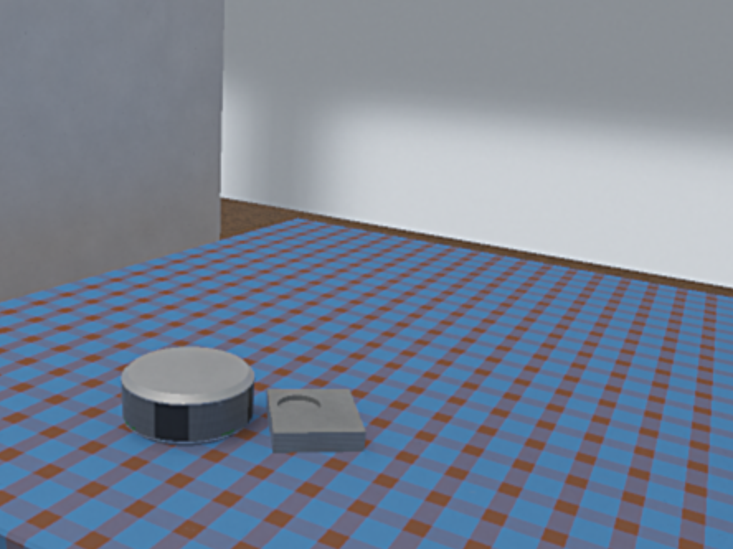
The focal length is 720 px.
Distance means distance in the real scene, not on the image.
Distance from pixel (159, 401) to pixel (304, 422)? 3.6 inches.
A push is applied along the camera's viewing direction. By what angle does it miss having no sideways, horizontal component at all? 74°.
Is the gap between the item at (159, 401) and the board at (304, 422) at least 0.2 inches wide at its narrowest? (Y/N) Y.
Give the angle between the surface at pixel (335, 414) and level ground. 0°.
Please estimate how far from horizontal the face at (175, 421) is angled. 90°.
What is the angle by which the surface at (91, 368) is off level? 0°.
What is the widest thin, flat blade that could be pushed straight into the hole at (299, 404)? 1.1 inches.
